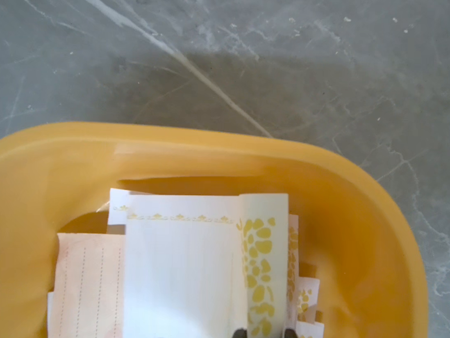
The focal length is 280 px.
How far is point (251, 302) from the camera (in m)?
0.085
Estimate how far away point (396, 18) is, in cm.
17.0
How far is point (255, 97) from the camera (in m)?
0.162
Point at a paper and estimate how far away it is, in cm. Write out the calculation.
Position in the image: (85, 309)
Edge pixels: (49, 332), (121, 334)
Apparent span = √((121 - 49)² + (334 - 332)²) = 72 px
True span ≈ 3.3 cm
Distance = focal length × true span / apparent span = 280 × 3.3 / 72 = 12.8 cm
